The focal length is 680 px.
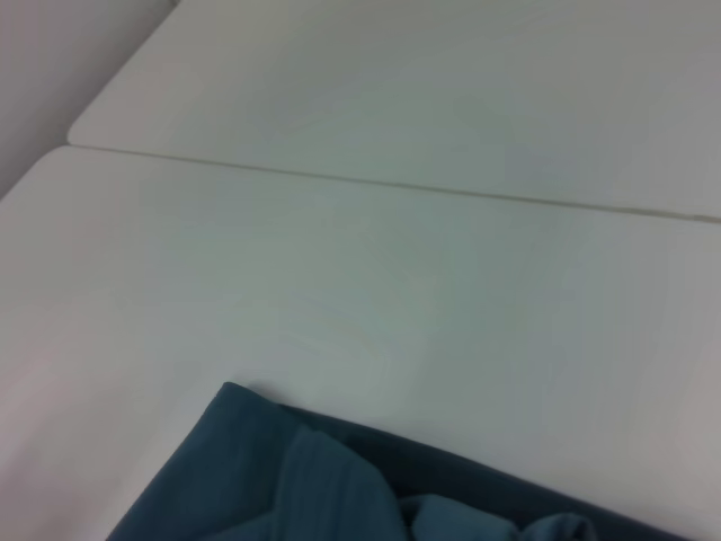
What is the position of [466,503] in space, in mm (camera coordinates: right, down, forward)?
(41, 95, 284)

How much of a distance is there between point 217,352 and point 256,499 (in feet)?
0.357

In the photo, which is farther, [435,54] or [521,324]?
[435,54]

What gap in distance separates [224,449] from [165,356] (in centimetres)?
10.1

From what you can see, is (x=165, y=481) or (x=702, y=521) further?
(x=165, y=481)

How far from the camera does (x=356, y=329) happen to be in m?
0.369

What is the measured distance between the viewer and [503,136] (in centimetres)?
41.6

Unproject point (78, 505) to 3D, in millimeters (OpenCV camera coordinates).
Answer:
(-156, 126, 374)

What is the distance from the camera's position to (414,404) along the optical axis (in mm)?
325

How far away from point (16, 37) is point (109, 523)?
502 millimetres

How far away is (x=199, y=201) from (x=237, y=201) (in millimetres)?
37

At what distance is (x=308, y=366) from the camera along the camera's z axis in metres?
0.366

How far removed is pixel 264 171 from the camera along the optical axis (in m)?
0.497

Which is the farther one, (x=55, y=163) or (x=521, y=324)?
(x=55, y=163)

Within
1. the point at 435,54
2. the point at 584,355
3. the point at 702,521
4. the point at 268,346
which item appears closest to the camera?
the point at 702,521

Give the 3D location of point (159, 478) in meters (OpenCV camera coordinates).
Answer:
(-0.102, 0.101, 0.338)

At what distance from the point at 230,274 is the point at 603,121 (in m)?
0.244

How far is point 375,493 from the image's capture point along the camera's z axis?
0.949 feet

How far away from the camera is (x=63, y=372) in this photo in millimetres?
448

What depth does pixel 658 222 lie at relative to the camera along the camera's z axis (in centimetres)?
33.4

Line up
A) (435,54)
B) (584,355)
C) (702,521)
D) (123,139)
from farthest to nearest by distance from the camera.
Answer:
1. (123,139)
2. (435,54)
3. (584,355)
4. (702,521)

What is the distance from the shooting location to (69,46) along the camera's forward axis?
2.280ft

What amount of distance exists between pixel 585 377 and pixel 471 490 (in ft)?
0.230
